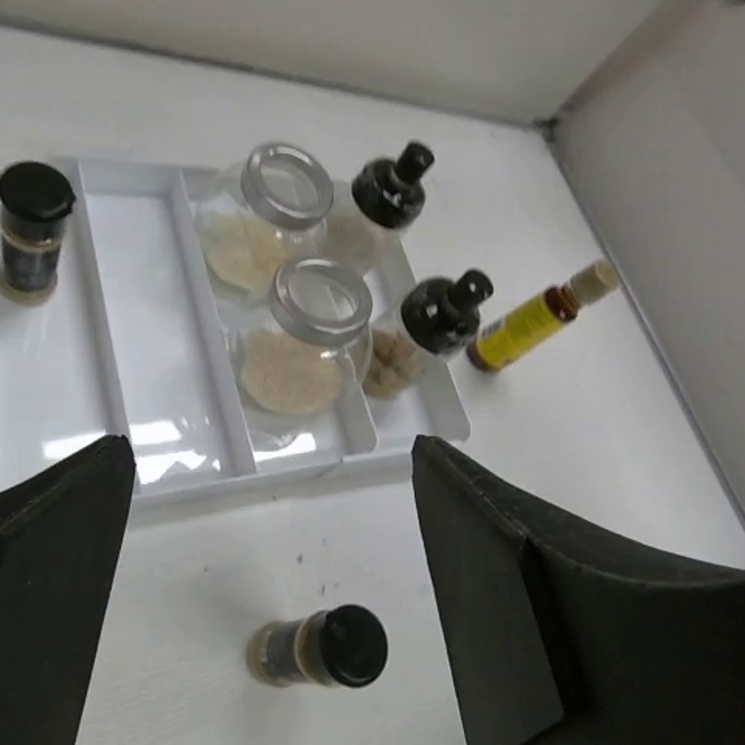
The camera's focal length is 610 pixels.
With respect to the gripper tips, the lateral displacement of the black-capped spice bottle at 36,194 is 139 millimetres to the left.
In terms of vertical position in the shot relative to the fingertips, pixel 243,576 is further down.
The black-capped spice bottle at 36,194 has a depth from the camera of 340 millimetres.
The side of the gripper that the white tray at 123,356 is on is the left.
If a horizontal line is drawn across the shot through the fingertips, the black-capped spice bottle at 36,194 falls above it.
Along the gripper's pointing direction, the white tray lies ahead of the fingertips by 208 millimetres.
